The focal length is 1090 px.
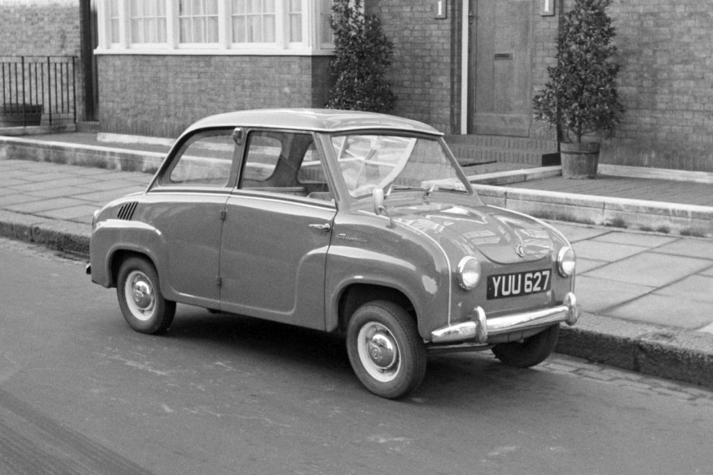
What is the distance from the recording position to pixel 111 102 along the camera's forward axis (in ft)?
61.9

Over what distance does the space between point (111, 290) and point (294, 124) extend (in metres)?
2.89

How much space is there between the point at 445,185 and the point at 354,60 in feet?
28.2

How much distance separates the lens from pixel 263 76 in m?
16.0

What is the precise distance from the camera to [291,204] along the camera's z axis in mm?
6172

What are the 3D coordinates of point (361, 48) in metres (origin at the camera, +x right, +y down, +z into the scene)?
(0.07, -2.59, 14.88)

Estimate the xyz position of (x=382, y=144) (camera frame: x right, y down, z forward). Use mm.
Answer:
(152, -544, 6332)

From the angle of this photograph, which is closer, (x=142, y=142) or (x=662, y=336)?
(x=662, y=336)

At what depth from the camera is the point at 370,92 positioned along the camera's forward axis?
14781mm

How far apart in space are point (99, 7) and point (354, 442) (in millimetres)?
15115

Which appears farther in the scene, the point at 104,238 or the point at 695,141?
the point at 695,141

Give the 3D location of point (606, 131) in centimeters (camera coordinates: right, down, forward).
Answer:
(295, -126, 1284)

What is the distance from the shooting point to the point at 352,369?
6211 millimetres

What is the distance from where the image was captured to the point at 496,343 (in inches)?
221

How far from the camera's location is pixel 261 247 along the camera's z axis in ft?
20.4

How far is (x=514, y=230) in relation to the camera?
5887 mm

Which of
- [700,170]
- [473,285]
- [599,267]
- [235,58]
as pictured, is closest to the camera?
[473,285]

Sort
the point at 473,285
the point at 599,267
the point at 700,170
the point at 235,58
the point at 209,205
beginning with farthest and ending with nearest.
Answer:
the point at 235,58 > the point at 700,170 > the point at 599,267 > the point at 209,205 > the point at 473,285

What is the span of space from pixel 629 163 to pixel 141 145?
852 cm

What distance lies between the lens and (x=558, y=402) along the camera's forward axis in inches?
222

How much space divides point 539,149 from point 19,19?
13108mm

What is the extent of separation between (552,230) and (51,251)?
19.2 feet

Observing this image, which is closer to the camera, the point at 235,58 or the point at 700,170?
the point at 700,170
